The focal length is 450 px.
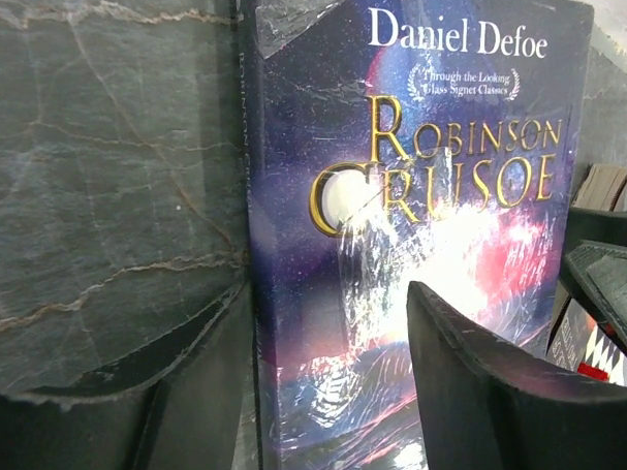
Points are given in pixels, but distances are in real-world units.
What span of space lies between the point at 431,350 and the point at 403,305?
6.3 cm

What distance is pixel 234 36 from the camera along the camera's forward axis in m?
0.13

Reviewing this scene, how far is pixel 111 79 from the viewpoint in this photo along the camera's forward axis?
113 millimetres

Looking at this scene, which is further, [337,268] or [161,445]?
[337,268]

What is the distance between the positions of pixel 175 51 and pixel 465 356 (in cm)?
10.5

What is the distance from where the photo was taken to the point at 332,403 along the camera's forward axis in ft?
0.51

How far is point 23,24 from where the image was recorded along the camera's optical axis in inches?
3.90

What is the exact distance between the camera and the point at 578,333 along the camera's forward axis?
0.43 m

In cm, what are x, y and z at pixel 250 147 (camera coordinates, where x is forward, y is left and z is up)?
(12.6, 1.7, 2.5)

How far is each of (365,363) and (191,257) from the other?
7.2 cm

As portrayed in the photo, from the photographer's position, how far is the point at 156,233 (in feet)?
0.42

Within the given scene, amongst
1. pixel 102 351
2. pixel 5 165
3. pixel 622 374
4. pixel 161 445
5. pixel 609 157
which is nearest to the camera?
pixel 161 445

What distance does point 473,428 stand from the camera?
74 millimetres

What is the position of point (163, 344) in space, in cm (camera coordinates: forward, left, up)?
(9.3, 3.0, -2.2)

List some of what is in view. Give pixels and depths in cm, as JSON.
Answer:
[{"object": "Robinson Crusoe book", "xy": [429, 170], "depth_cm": 15.8}]

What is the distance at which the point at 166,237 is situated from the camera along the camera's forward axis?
0.430ft

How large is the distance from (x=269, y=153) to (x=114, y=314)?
2.43 inches

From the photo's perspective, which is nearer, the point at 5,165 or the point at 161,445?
the point at 161,445
